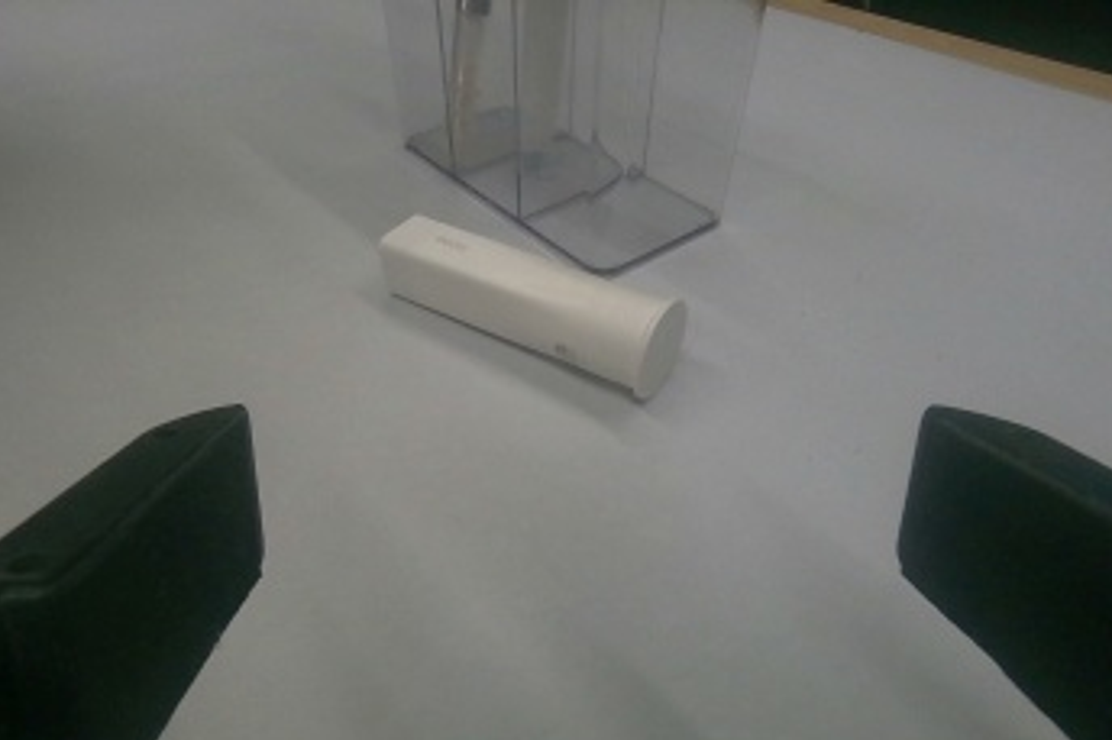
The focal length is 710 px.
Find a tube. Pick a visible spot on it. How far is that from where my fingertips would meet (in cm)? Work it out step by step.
Where the fingertips would meet: pixel (559, 428), depth ≈ 11.2 cm
Tube: pixel (531, 298), depth ≈ 18.2 cm
Ahead = object depth - fingertip depth = 18.2 - 11.2 = 7.0 cm
Right of the fingertips ≈ -0.2 cm
Down from the fingertips ≈ -2.9 cm
Total distance = sqrt(ahead^2 + right^2 + down^2) = sqrt(7.0^2 + (-0.2)^2 + (-2.9)^2) = 7.6 cm
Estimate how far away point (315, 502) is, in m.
0.162
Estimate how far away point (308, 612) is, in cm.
14.2
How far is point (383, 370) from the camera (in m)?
0.194
